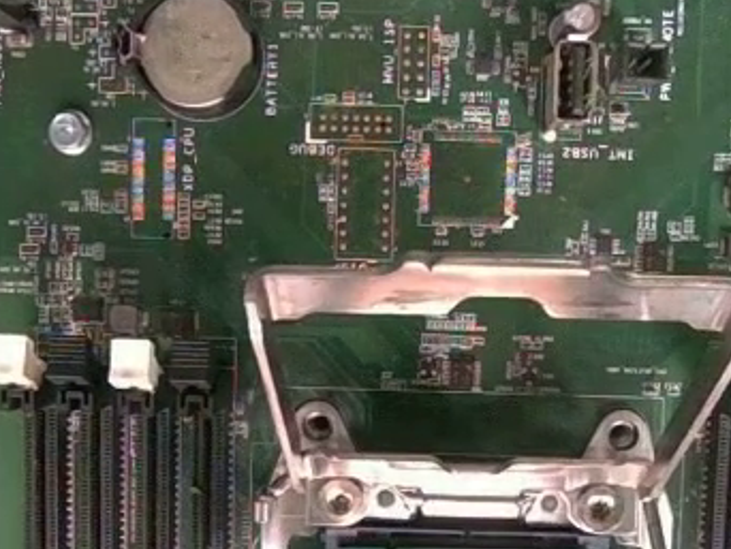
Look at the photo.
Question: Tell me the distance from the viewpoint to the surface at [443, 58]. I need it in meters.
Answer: about 0.156 meters

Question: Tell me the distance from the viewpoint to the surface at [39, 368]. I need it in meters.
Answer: about 0.148 meters

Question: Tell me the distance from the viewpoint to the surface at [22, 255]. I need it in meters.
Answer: about 0.161 meters

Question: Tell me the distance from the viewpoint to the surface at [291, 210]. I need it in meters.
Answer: about 0.158 meters

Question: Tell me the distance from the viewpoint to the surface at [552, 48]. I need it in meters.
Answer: about 0.146 meters

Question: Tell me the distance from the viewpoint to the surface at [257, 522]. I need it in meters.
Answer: about 0.156 meters

